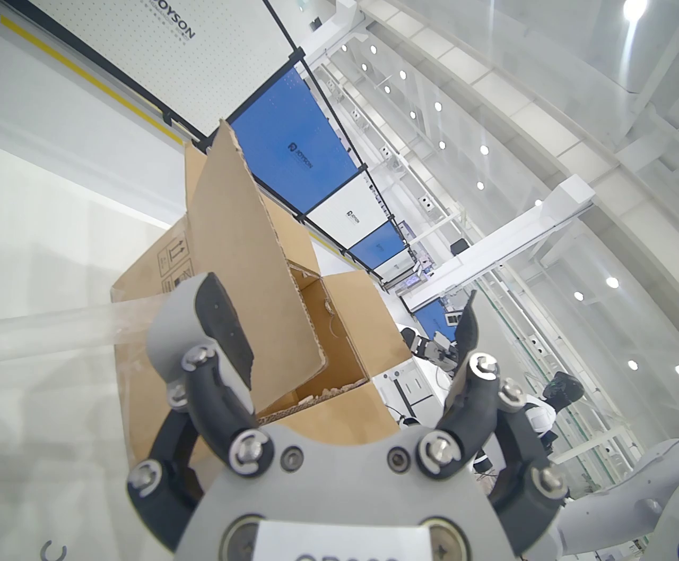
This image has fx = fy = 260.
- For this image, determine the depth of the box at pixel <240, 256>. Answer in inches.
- About 7.9 inches.
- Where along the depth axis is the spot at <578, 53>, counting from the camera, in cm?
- About 329.7 centimetres.
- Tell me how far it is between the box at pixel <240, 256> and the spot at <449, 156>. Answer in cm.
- About 768.4 centimetres.
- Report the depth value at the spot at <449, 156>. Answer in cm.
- About 656.5 centimetres.
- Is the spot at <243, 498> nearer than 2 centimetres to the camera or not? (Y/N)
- N.
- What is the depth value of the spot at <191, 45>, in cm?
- About 156.6 centimetres.
